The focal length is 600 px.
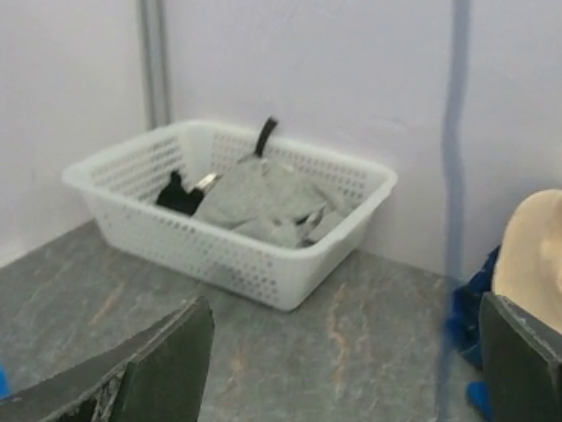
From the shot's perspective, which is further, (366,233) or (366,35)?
(366,233)

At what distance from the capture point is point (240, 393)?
1.839ft

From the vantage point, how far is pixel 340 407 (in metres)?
0.544

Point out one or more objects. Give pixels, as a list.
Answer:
- blue strand (454, 198)

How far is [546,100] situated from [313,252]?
0.316 meters

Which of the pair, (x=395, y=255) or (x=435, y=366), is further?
(x=395, y=255)

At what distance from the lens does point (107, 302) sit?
68.4cm

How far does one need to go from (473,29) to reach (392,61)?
0.105 meters

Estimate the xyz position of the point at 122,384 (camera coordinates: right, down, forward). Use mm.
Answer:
(-25, 27, 95)

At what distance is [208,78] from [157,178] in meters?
0.161

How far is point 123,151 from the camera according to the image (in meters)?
0.806

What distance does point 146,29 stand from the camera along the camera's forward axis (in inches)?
34.15

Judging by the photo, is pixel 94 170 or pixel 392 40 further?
pixel 94 170

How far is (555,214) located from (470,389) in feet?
0.626

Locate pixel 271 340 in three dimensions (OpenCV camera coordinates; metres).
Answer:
(-0.009, 0.137, 0.629)

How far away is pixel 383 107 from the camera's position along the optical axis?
0.751m

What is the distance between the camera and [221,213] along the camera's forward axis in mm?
739

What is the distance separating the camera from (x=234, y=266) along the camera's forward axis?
2.149 feet
